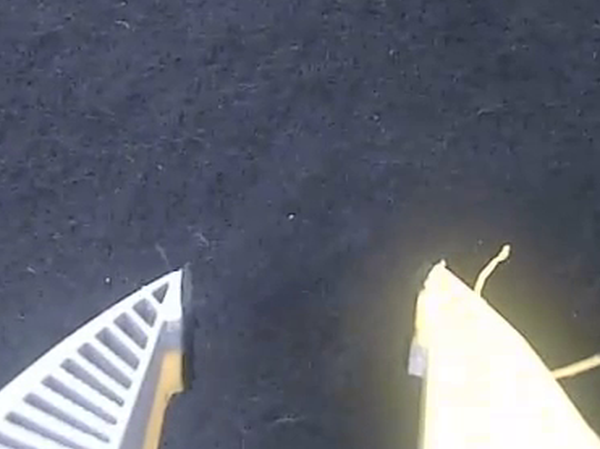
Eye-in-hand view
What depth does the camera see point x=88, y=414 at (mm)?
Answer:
92
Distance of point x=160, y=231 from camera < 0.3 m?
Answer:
Yes.
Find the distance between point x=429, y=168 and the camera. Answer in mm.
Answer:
175
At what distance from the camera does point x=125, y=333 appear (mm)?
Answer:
112
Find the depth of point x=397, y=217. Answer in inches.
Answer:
6.8
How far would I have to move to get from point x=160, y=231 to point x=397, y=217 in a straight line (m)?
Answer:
0.054
